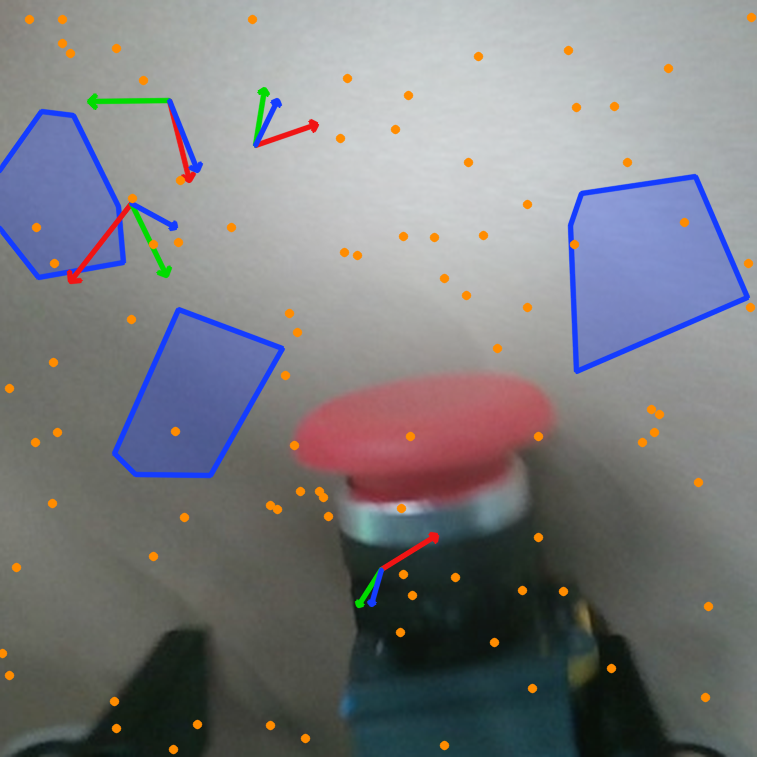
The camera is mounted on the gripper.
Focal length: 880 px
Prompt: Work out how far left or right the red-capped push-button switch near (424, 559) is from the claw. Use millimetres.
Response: right: 7 millimeters

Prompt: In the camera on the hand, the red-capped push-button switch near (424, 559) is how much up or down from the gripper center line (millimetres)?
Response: up: 35 millimeters

